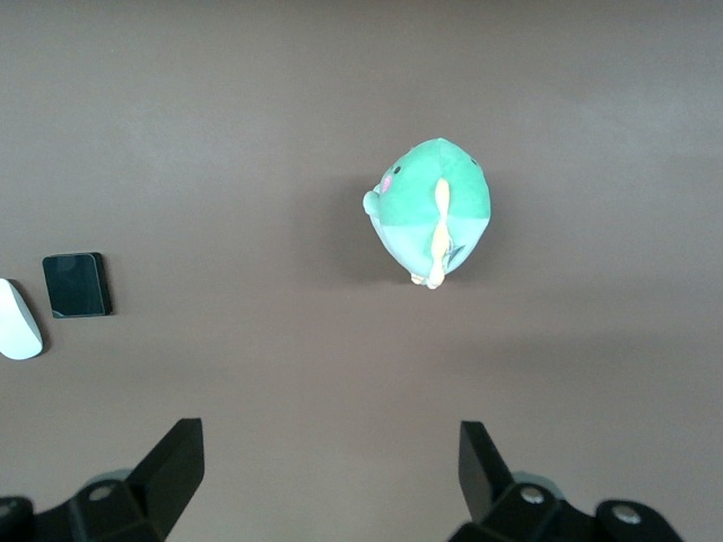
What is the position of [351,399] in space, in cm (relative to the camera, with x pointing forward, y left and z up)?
(59.6, 1.7, -17.3)

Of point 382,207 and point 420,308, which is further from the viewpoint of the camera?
point 420,308

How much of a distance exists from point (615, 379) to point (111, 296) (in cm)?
68.4

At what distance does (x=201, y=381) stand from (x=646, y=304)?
23.59 inches

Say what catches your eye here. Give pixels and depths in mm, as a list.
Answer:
- mouse (17, 322): 585 mm
- phone (78, 283): 571 mm

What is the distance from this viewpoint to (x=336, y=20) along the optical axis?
515 mm

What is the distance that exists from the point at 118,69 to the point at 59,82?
0.256 ft

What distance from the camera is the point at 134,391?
0.608 m

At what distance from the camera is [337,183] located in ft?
1.799

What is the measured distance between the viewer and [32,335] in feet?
1.931

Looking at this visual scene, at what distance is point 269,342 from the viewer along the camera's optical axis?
0.588 m

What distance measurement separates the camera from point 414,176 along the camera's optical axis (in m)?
0.380

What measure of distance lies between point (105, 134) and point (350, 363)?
0.430 m

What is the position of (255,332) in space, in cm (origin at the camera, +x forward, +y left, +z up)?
(58.6, 14.5, -8.0)

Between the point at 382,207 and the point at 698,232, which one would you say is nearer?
the point at 382,207

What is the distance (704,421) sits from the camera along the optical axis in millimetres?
581

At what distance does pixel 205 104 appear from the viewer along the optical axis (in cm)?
53.8
